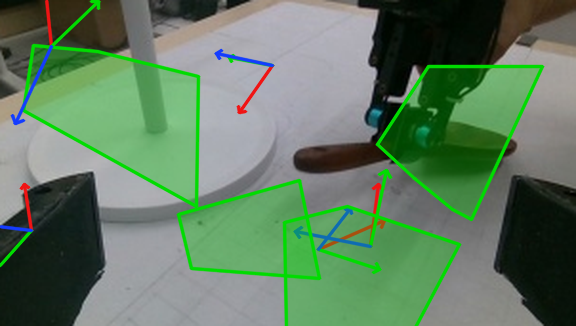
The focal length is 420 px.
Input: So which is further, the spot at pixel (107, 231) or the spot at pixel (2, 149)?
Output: the spot at pixel (2, 149)
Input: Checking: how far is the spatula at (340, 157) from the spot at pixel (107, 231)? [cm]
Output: about 16.5 cm
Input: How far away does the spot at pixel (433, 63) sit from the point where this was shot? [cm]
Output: about 27.2 cm
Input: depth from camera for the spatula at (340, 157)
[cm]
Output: about 26.8 cm
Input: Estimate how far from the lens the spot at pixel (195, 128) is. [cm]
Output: about 36.9 cm
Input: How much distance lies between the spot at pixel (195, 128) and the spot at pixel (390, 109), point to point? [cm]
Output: about 17.1 cm
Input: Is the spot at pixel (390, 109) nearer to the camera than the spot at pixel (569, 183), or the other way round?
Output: the spot at pixel (390, 109)
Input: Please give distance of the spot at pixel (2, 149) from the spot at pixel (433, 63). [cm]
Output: about 35.6 cm
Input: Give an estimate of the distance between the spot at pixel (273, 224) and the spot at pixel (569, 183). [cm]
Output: about 24.8 cm
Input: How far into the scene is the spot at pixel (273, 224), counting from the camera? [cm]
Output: about 29.4 cm
